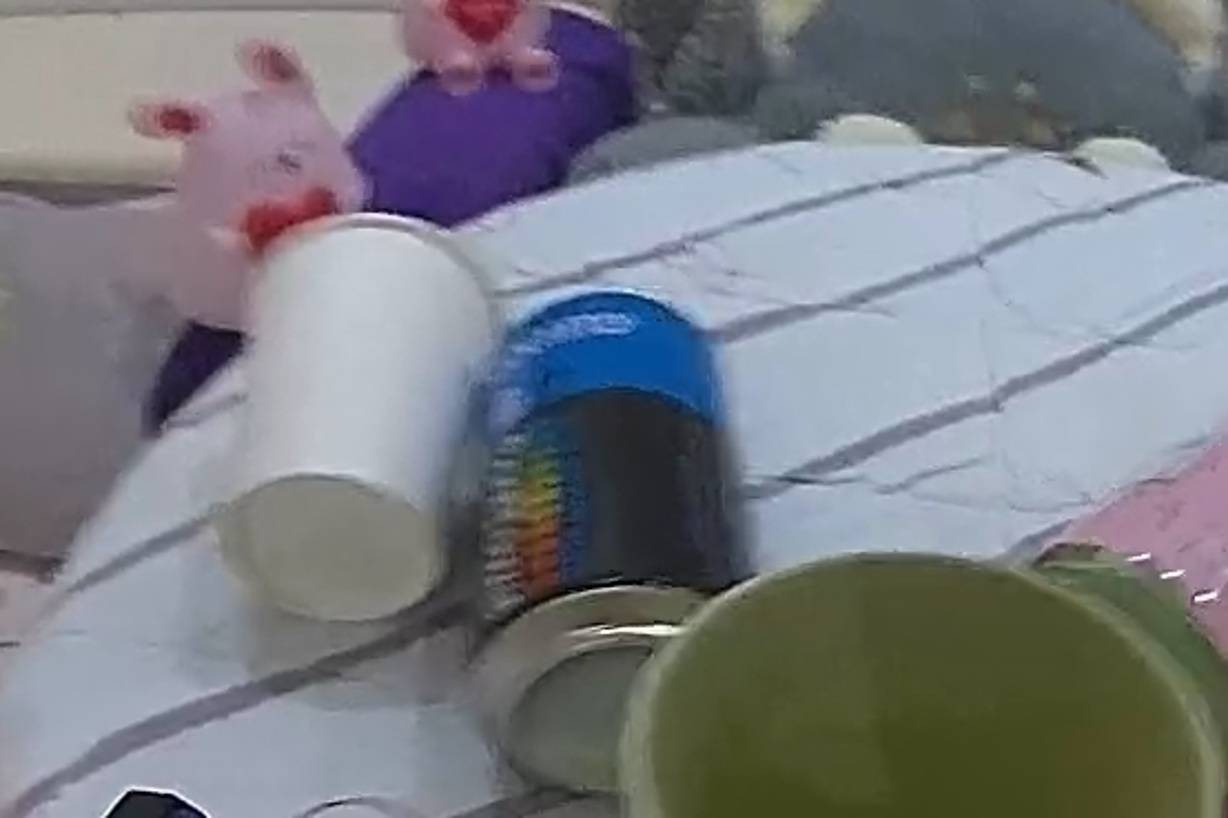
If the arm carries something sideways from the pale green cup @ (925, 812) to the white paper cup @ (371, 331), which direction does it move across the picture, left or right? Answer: left
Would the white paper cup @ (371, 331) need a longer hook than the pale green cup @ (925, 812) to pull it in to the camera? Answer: yes
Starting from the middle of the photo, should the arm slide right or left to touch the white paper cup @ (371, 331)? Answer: left
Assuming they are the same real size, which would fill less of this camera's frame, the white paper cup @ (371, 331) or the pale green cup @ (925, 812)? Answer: the white paper cup
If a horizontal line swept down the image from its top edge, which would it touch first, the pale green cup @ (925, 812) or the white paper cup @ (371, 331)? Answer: the white paper cup
